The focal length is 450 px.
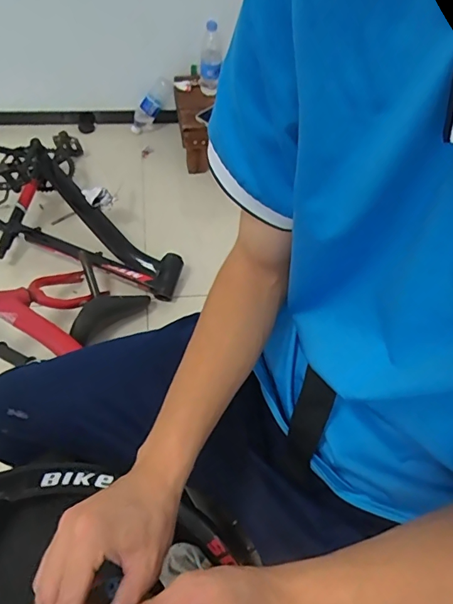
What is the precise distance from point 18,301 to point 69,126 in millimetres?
862

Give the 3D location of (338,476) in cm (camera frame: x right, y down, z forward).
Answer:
(11.0, 17.1, 44.6)

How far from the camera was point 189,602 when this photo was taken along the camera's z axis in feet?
0.976

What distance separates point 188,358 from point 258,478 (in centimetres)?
15.9

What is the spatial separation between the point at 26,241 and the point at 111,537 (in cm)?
108.4

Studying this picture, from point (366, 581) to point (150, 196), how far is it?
4.294ft

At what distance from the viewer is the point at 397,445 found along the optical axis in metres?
0.425

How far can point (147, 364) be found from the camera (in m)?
0.555

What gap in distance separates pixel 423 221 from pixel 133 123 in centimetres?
155.8

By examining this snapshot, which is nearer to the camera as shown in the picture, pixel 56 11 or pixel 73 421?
pixel 73 421

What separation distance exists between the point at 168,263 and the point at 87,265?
214 millimetres

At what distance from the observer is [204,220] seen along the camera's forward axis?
4.684 feet

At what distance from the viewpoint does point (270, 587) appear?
0.313m

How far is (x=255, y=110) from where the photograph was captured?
30.3 cm

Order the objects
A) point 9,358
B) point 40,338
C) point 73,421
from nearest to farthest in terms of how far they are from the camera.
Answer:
point 73,421
point 9,358
point 40,338

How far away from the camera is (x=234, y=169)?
0.352 meters

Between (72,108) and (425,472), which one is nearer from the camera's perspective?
(425,472)

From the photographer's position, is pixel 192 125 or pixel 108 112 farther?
pixel 108 112

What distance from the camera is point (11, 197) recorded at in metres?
1.332

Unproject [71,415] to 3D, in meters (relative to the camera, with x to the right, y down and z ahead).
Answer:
(-0.182, 0.132, 0.530)

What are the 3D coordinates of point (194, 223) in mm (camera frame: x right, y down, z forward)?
(-100, -248, 1428)

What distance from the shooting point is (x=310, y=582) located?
318 mm

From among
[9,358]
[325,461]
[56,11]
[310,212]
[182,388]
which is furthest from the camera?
[56,11]
